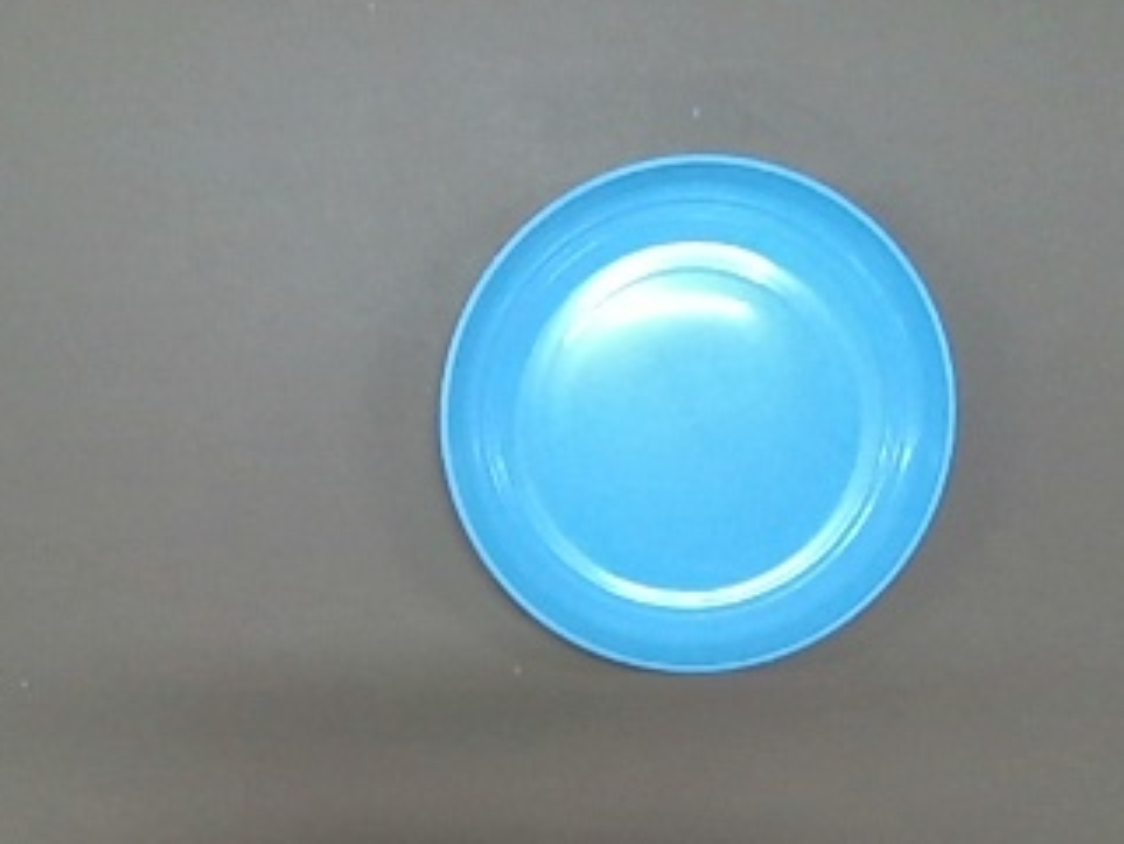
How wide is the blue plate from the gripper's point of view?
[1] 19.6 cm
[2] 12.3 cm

[1]

